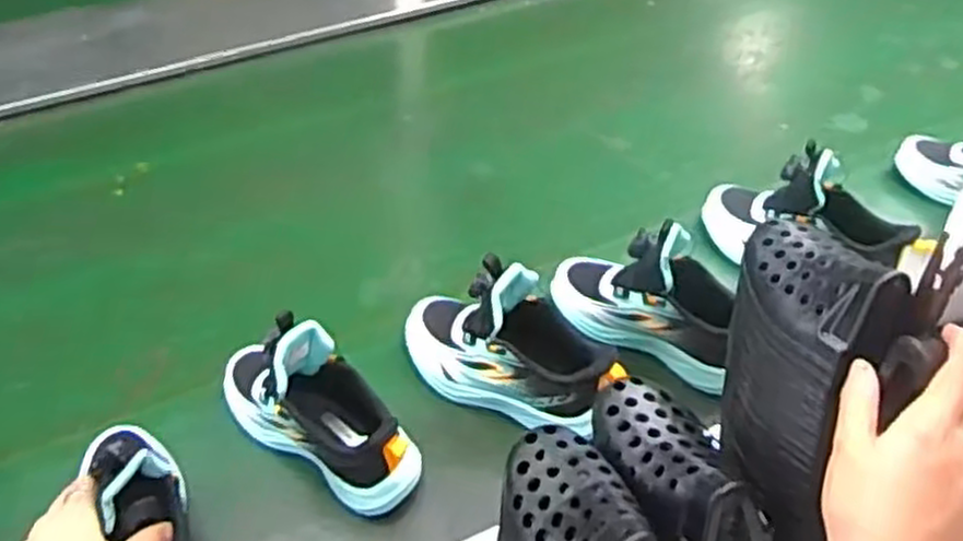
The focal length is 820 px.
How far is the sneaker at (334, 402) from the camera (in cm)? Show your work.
Opposite edges: (248, 344), (391, 512)
True span across the line of sight ≈ 17.9 cm
Apparent span = √((391 - 248)² + (512 - 344)²) = 221 px
Depth = focal length × true span / apparent span = 820 × 17.9 / 221 = 66.4 cm
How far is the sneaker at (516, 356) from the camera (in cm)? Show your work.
Opposite edges: (442, 295), (588, 436)
True span across the line of sight ≈ 17.3 cm
Apparent span = √((588 - 442)² + (436 - 295)²) = 203 px
Depth = focal length × true span / apparent span = 820 × 17.3 / 203 = 69.9 cm
